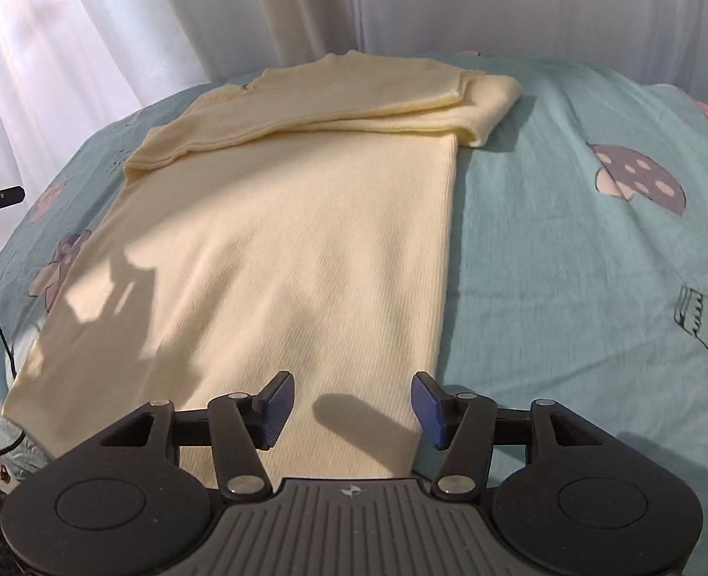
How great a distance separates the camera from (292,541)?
4.3 centimetres

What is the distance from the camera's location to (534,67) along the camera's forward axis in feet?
1.089

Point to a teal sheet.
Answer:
(564, 258)

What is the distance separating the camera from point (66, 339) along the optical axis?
0.741ft

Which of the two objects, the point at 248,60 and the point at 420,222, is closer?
the point at 420,222

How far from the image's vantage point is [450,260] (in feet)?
0.628

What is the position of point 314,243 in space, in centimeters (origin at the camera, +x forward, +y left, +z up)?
(21.0, 2.3, 2.6)

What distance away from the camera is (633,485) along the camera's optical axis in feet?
0.144

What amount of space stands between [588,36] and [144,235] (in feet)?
2.159

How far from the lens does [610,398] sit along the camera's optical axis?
0.405 ft

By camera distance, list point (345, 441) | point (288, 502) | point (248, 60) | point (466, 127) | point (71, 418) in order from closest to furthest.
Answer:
point (288, 502) < point (345, 441) < point (71, 418) < point (466, 127) < point (248, 60)

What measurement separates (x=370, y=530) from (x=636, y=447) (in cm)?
13.7

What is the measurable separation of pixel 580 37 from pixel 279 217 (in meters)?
0.552

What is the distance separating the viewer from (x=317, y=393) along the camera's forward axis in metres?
0.155

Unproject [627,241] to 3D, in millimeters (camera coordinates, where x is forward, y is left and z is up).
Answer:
(166, -161, 28)

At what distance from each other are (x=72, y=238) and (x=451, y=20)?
62.9 centimetres

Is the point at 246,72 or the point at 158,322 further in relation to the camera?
the point at 246,72

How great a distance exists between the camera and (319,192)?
0.243 metres

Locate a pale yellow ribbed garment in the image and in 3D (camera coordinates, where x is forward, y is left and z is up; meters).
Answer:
(300,239), at (0.215, 0.032, 0.029)
